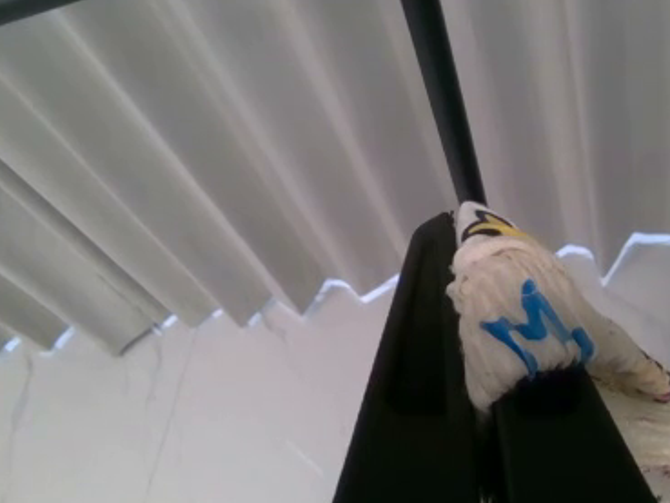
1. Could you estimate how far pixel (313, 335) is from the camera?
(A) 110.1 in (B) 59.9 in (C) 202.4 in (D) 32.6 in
(B)
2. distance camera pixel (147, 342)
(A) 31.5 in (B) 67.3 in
(B)
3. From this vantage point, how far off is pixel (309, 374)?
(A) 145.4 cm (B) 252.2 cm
(A)
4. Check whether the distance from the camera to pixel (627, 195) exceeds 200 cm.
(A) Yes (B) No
(B)
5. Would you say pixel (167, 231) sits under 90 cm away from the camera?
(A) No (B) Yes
(A)
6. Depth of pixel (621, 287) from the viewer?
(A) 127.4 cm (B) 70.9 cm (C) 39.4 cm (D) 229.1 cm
(A)
